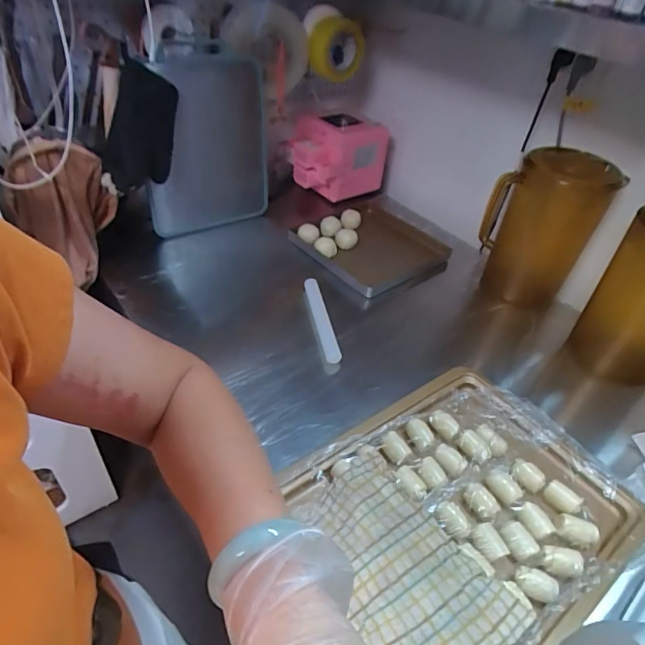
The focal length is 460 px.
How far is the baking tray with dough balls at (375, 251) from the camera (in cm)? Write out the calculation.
Edges: (288, 231), (451, 252)
Real size ≈ 37.4 cm
Size in the image = √((451 - 288)² + (252 - 231)²) = 164 px
Depth = focal length × real size / size in the image = 460 × 37.4 / 164 = 104.9 cm
